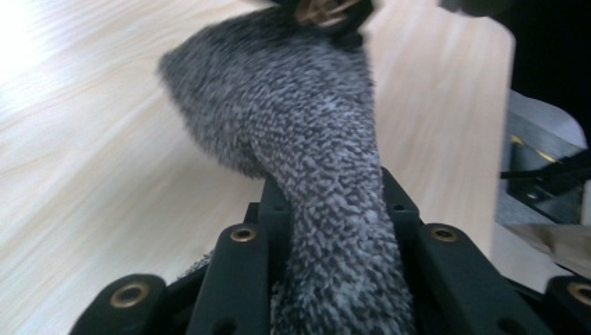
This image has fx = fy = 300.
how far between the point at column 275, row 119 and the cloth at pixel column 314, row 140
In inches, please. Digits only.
0.5
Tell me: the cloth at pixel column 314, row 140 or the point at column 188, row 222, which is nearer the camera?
cloth at pixel column 314, row 140
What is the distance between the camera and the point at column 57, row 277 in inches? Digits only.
5.0
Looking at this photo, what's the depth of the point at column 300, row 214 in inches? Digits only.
2.9
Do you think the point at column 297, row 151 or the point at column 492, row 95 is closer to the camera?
point at column 297, row 151
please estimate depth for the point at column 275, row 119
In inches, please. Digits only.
3.3
